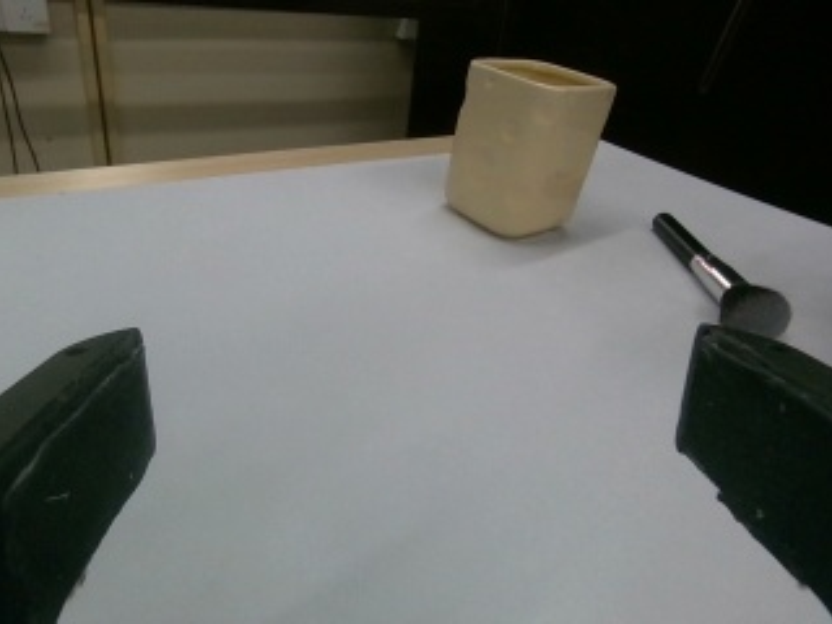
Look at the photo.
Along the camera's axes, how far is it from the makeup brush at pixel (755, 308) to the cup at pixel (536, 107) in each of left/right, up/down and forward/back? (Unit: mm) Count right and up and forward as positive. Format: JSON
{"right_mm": -121, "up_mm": 127, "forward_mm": 25}
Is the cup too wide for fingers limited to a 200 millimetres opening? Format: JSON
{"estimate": false}
